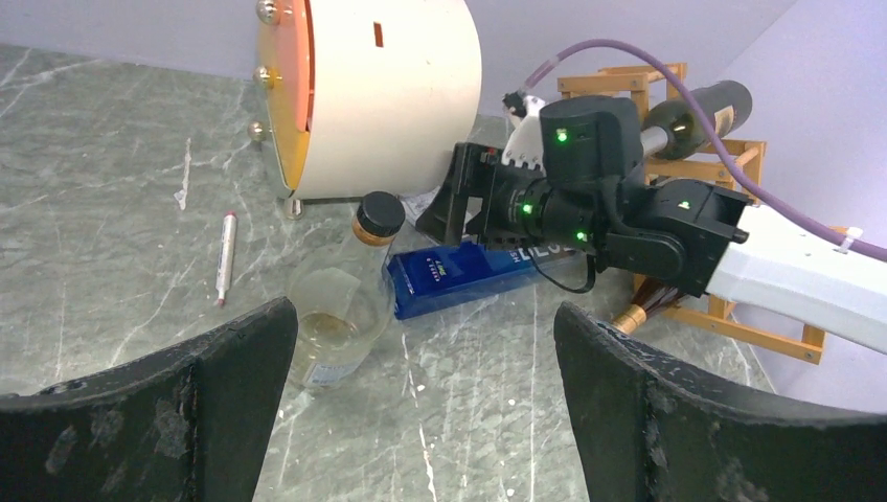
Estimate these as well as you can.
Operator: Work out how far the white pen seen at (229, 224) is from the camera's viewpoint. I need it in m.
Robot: 0.494 meters
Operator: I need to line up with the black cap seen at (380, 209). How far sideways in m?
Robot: 0.032 meters left
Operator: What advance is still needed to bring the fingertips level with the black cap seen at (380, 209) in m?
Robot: 0.109 meters
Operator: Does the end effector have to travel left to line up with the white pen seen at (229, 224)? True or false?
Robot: true
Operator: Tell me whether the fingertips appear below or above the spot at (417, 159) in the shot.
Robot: below
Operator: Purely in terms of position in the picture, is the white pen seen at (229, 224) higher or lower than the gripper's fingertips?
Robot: higher
